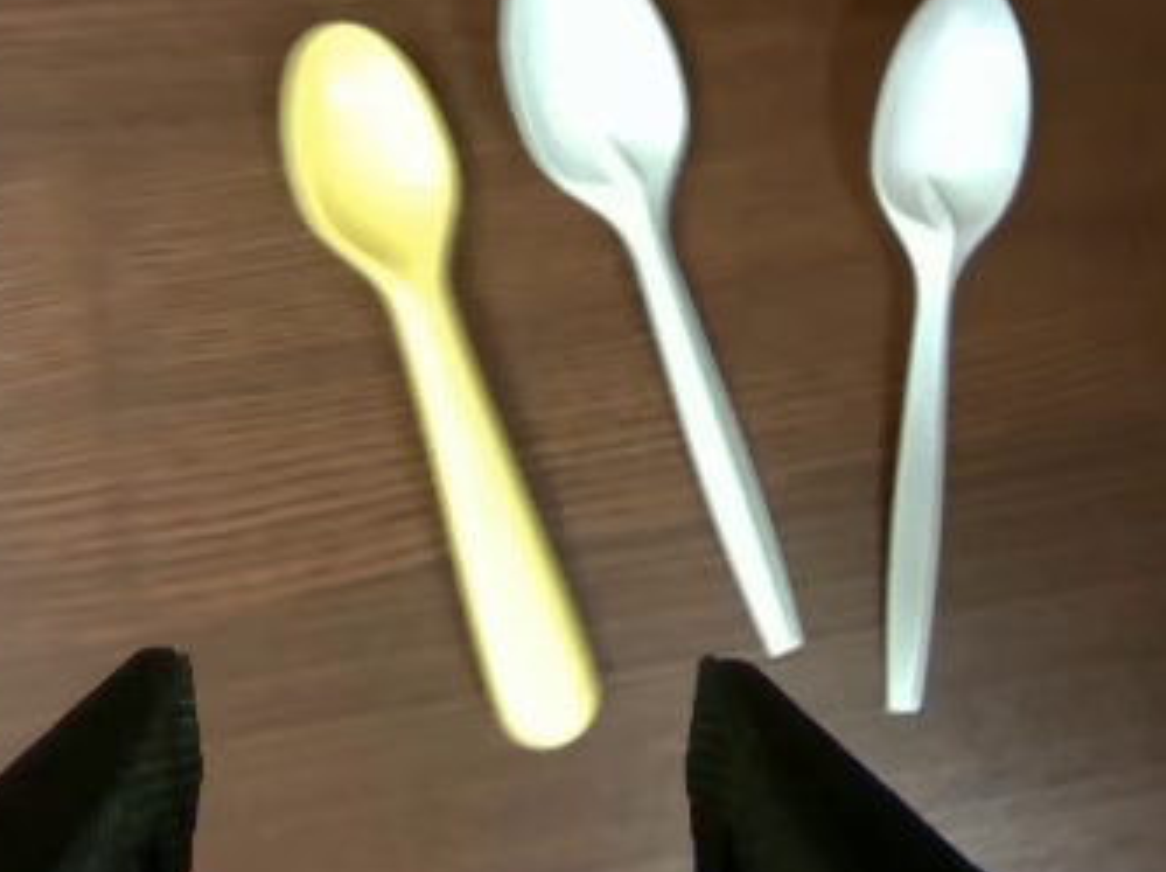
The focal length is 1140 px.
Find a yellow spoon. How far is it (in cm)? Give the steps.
Pixel: (362, 124)
Edge pixels: (324, 24), (564, 745)
Apparent span = sqrt((564 - 324)**2 + (745 - 24)**2) = 760 px
True span ~ 16.2 cm
Depth = focal length * true span / apparent span = 1140 * 16.2 / 760 = 24.3 cm
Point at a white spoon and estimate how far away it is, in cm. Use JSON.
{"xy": [597, 82], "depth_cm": 24.4}
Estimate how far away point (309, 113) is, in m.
0.235
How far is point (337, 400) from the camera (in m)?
0.246
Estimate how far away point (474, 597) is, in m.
0.243
